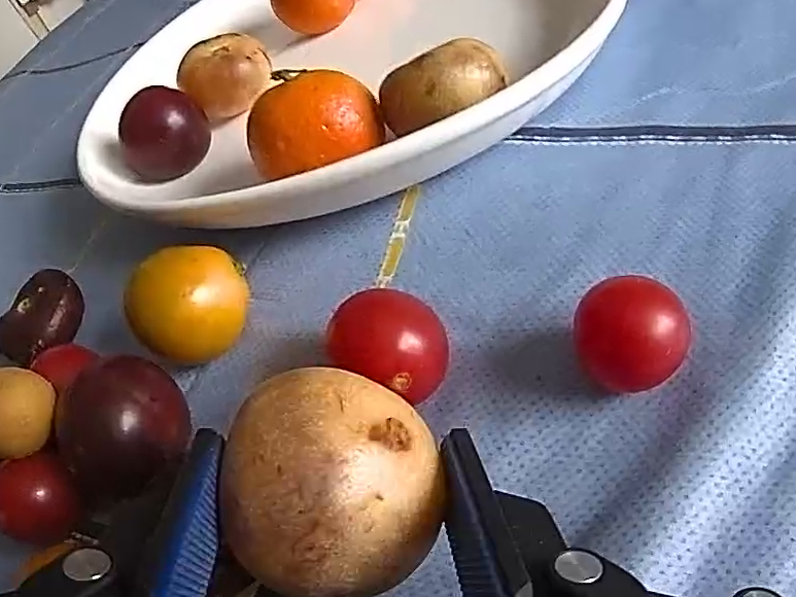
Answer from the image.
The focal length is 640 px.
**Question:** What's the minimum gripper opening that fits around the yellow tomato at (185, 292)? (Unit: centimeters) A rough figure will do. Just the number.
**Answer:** 4

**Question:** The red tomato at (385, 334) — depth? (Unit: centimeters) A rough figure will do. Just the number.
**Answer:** 15

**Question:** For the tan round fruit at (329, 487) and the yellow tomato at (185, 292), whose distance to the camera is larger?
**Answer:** yellow tomato

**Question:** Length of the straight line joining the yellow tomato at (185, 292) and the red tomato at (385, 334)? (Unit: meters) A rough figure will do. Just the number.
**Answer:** 0.06

